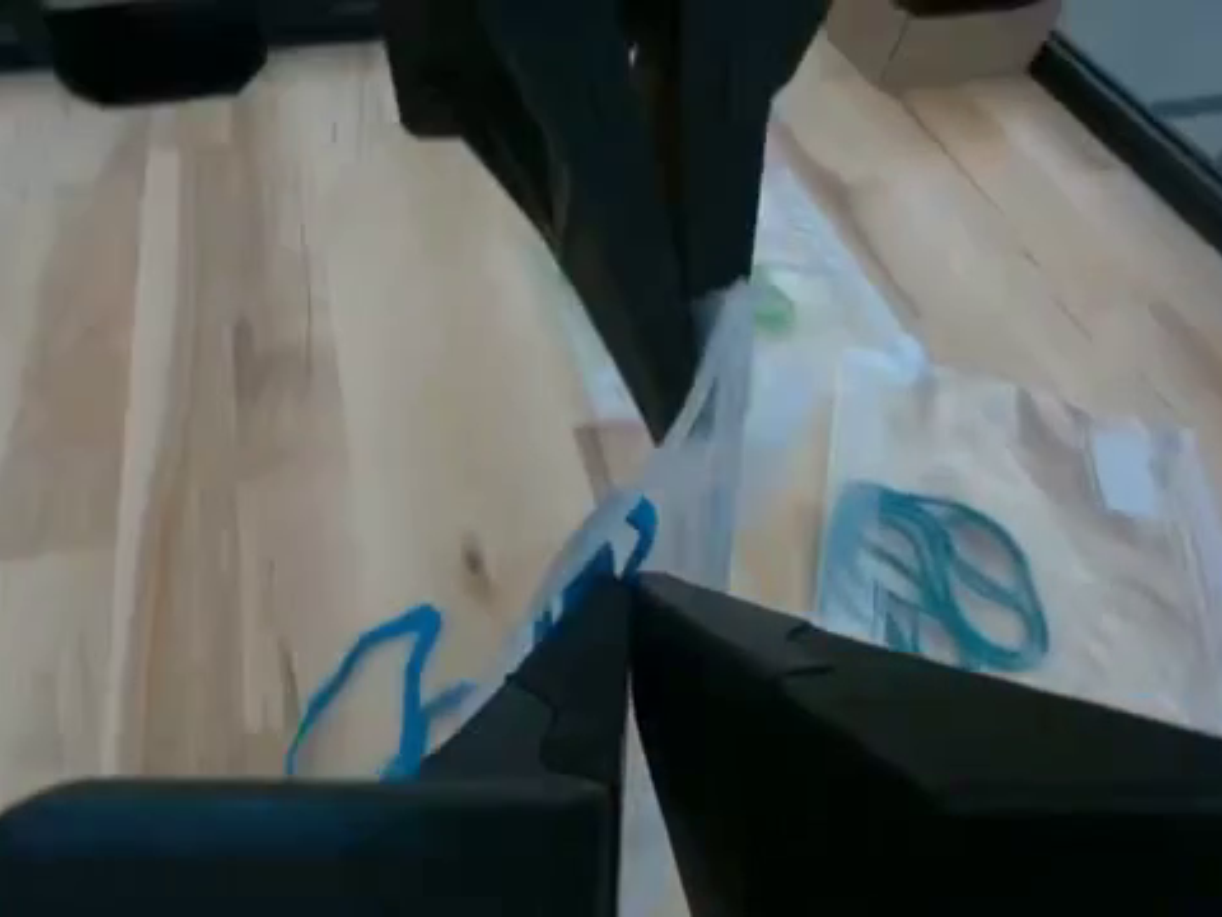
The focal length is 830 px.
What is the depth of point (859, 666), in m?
0.066
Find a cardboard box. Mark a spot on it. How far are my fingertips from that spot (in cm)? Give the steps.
Where the fingertips would meet: pixel (627, 603), depth: about 10.9 cm
Cardboard box: pixel (930, 47), depth: about 49.1 cm
Forward = object depth - fingertip depth = 49.1 - 10.9 = 38.2 cm
Right of the fingertips: about 22.0 cm
Down from the fingertips: about -26.8 cm
Distance = sqrt(forward^2 + right^2 + down^2) = sqrt(38.2^2 + 22.0^2 + (-26.8)^2) = 51.6 cm
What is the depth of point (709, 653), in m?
0.078
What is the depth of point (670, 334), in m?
0.108
